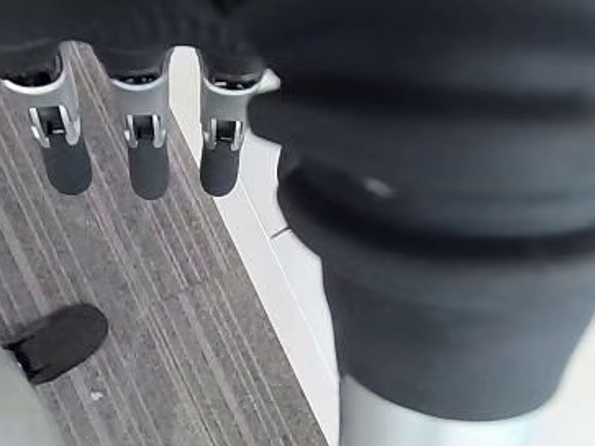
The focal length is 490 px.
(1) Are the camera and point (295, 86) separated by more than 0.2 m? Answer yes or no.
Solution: No
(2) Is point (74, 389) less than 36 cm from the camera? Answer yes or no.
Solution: No
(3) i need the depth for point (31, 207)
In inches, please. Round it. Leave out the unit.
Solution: 23
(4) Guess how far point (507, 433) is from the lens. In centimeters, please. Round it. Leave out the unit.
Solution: 6
